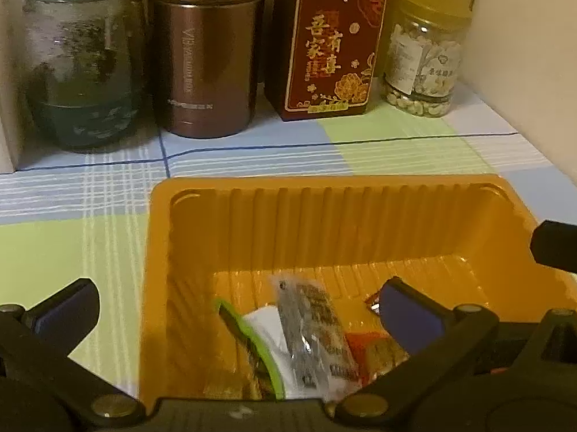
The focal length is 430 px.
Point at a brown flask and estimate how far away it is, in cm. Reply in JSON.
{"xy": [206, 34], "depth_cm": 36.9}
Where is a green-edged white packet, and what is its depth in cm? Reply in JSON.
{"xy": [252, 332], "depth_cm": 22.5}
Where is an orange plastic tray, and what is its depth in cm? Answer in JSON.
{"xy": [327, 189], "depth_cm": 27.9}
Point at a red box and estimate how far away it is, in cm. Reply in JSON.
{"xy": [332, 45], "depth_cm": 41.3}
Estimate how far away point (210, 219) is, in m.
0.279
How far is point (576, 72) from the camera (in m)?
0.388
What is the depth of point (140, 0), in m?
0.366
